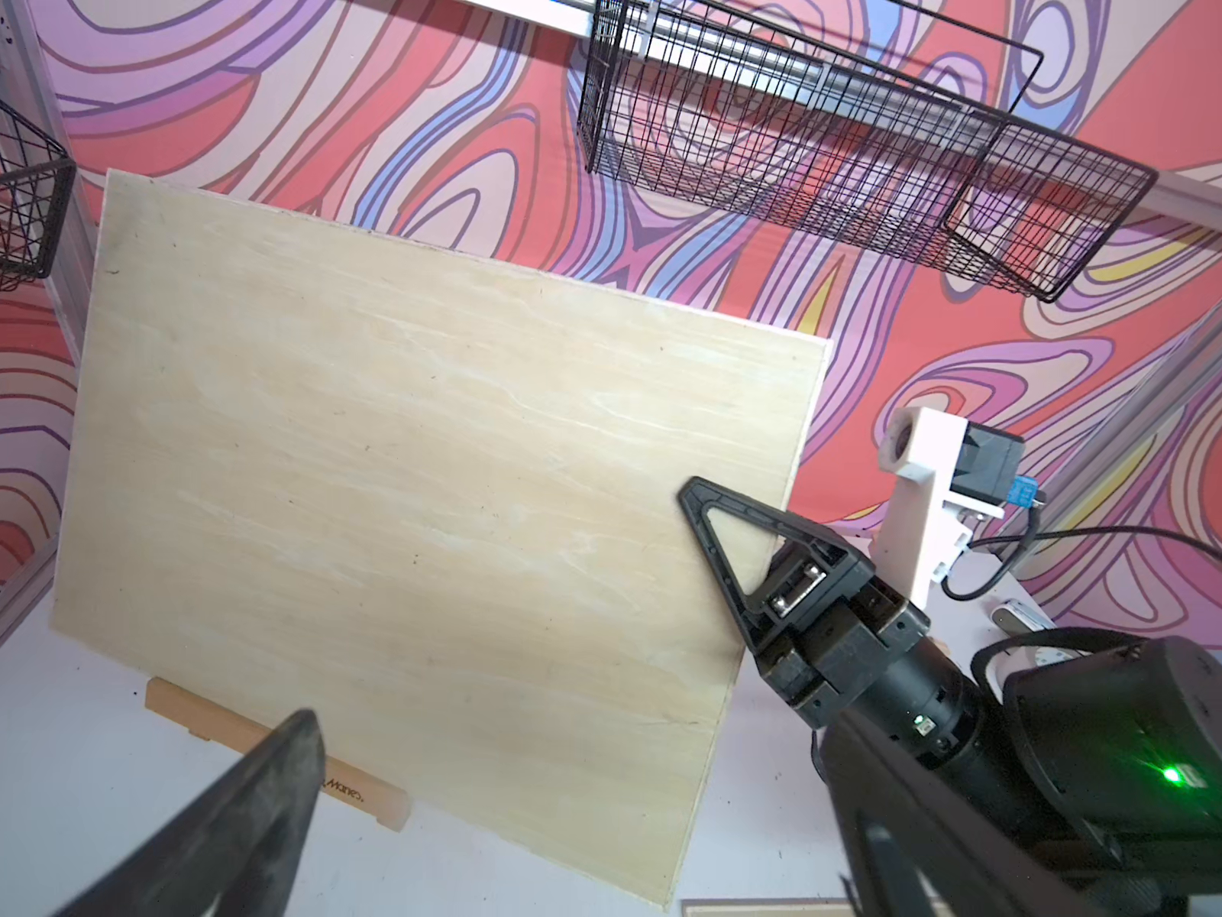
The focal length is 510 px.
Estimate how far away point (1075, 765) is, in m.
0.202
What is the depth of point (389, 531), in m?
0.293
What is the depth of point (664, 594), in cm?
26.7
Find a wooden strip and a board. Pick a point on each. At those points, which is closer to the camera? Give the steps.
Wooden strip: at (209, 720), depth ≈ 33.7 cm
Board: at (393, 441), depth ≈ 28.6 cm
Comparison: 28.6 < 33.7
Answer: board
